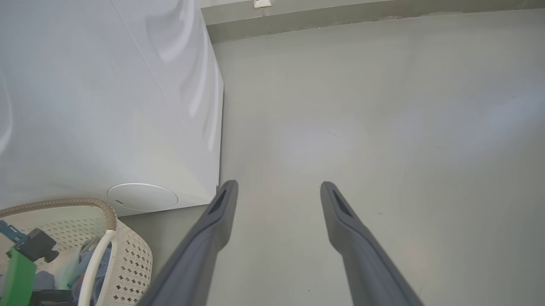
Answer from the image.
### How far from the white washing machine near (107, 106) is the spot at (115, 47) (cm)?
around 6.1cm

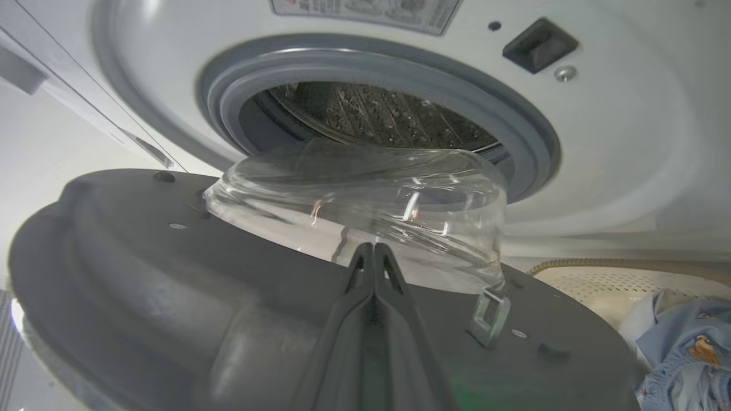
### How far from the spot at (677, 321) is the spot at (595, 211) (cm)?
around 20.8cm

